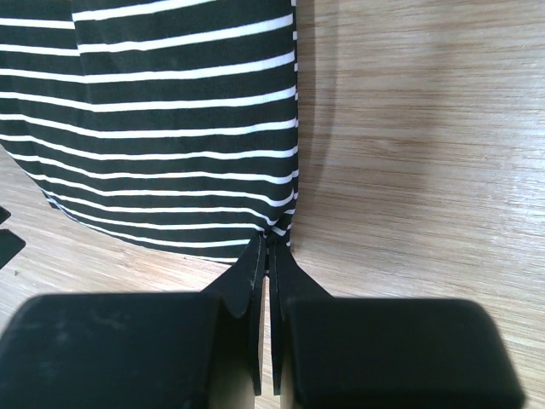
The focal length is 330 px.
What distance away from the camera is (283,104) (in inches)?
4.29

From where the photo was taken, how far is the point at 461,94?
0.320ft

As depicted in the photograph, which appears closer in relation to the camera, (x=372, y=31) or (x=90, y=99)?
(x=372, y=31)

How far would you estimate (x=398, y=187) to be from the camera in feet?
0.390

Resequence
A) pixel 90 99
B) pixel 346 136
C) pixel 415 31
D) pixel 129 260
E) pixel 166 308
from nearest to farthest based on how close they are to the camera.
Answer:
pixel 166 308, pixel 415 31, pixel 346 136, pixel 90 99, pixel 129 260

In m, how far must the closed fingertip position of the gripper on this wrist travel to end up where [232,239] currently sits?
0.016

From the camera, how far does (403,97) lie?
4.14 inches

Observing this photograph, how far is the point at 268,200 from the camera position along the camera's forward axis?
0.424 ft

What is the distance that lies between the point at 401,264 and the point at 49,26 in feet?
0.562

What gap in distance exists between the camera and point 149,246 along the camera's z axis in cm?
17.9

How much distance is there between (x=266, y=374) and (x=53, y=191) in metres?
0.161

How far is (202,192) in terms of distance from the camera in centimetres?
14.2

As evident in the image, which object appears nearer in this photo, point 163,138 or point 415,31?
point 415,31

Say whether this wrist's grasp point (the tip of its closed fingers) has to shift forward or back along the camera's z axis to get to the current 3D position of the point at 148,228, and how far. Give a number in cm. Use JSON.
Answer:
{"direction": "forward", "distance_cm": 2.0}

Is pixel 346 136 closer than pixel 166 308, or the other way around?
pixel 166 308

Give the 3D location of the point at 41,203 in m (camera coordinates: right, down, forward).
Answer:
(-0.172, -0.001, 0.244)

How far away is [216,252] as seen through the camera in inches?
6.37

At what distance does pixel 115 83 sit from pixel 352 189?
0.331 ft

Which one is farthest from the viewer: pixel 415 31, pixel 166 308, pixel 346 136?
pixel 346 136

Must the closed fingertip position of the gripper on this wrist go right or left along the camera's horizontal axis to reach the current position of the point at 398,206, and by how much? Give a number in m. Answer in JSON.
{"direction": "right", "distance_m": 0.049}

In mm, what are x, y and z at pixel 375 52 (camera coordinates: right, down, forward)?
(32, -47, 103)

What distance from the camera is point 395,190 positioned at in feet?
0.394

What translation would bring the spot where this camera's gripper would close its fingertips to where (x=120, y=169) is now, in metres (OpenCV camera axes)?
(-0.068, -0.034, 0.004)

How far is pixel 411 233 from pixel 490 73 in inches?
2.29

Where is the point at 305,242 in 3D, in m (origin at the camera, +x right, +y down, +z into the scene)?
(0.014, 0.017, 0.150)

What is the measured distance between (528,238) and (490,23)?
6.7 cm

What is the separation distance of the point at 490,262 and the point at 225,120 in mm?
106
